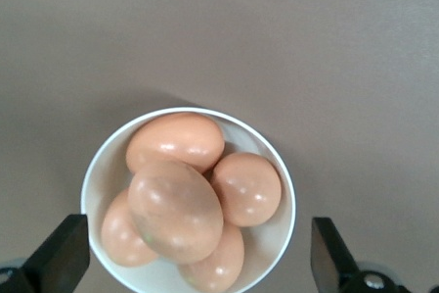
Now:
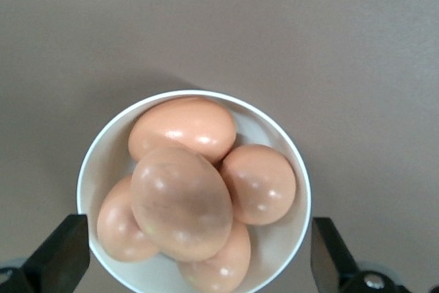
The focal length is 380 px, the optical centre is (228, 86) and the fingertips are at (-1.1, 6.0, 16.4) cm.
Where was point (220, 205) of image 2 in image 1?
[210, 211]
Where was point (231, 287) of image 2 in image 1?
[227, 285]
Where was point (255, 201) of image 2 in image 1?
[243, 205]
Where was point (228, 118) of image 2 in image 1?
[216, 130]
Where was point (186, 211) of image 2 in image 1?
[179, 219]
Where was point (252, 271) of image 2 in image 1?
[247, 269]
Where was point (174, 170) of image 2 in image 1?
[166, 183]
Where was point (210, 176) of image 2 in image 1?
[200, 186]
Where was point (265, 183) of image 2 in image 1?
[251, 189]
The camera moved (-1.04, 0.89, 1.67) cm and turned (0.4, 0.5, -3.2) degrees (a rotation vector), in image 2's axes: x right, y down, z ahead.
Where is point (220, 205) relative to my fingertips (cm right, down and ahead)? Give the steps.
Same point in image 1: (210, 211)
Lens distortion: small
Without the rotation = (210, 211) rotated by (-0.4, -0.5, 3.2) degrees = (200, 213)
Shift in x = 200 - 220 = -20 px
Pixels from centre = 200 - 228 = -28 px
Depth = (focal length * move right - pixels from centre * move ahead) / shift = (380 * (-1.04) - (-28) * 1.67) / (-20) = (-395.2 - (-46.76)) / (-20) = -348.44 / (-20) = 17.4 cm
Right of the camera = (x - centre x) * depth / focal length = (220 - 228) * 17.4 / 380 = -0.4 cm
Down from the camera = (y - centre y) * depth / focal length = (205 - 86) * 17.4 / 380 = 5.4 cm
Offset = (right, down, depth) - fingertips = (-0.4, 5.4, 17.4) - (-1.1, 6.0, 16.4) = (0.7, -0.6, 1.0) cm
Would closing now pinch that exact spot? maybe
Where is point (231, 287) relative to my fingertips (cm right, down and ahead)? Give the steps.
Same point in image 1: (227, 285)
Lens distortion: small
Without the rotation = (227, 285) rotated by (-0.4, -0.5, 3.2) degrees = (212, 288)
Shift in x = 212 - 231 = -19 px
Pixels from centre = 212 - 228 = -16 px
Depth = (focal length * move right - pixels from centre * move ahead) / shift = (380 * (-1.04) - (-16) * 1.67) / (-19) = (-395.2 - (-26.72)) / (-19) = -368.48 / (-19) = 19.4 cm
Right of the camera = (x - centre x) * depth / focal length = (231 - 228) * 19.4 / 380 = 0.2 cm
Down from the camera = (y - centre y) * depth / focal length = (287 - 86) * 19.4 / 380 = 10.3 cm
Offset = (right, down, depth) - fingertips = (0.2, 10.3, 19.4) - (-1.1, 6.0, 16.4) = (1.3, 4.3, 3.0) cm
Would closing now pinch that exact spot? no
